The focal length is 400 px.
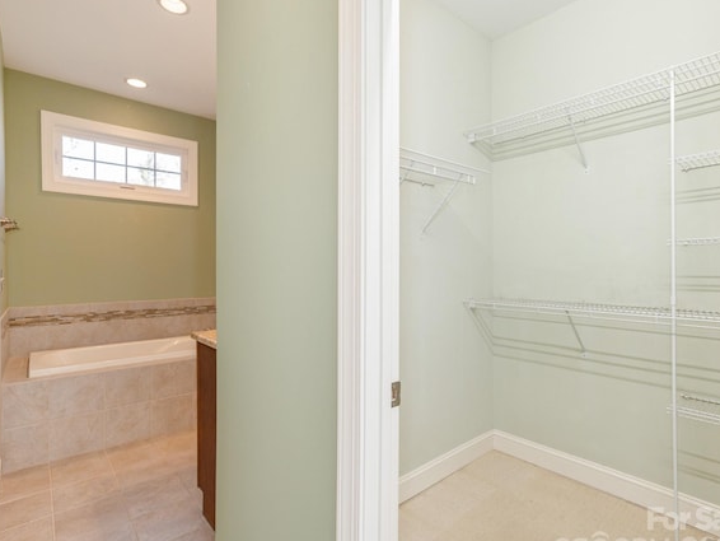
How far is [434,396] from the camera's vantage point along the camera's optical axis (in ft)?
7.07

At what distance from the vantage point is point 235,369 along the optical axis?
1397 mm

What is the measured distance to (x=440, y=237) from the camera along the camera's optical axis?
2.21m

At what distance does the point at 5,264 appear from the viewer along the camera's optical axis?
3041mm

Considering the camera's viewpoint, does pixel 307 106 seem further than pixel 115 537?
No

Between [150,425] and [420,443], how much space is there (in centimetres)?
200

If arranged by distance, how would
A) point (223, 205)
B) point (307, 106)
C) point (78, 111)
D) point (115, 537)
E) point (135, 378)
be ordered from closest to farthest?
point (307, 106), point (223, 205), point (115, 537), point (135, 378), point (78, 111)

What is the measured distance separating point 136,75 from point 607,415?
395 centimetres

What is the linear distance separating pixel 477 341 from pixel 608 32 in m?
1.80

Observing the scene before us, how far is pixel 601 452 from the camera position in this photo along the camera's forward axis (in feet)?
6.71

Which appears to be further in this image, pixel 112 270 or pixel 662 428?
pixel 112 270

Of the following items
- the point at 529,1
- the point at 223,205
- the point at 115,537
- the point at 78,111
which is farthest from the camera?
the point at 78,111

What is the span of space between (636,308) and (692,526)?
997mm

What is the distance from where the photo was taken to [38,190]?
10.5 feet

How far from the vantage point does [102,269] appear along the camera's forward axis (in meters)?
3.52

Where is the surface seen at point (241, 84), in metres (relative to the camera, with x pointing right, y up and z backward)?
(-0.41, 0.64, -1.38)

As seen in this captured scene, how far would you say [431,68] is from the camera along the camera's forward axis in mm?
2135

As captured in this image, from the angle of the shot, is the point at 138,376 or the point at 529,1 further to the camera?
the point at 138,376

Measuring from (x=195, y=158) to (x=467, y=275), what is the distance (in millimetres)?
3033

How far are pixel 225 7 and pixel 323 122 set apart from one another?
861 millimetres

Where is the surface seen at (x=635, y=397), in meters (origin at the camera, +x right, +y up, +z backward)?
(1.39, -0.64, -1.94)

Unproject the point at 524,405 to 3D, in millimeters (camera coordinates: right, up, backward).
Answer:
(1010, -825, -2377)

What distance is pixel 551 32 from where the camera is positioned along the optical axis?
223 centimetres
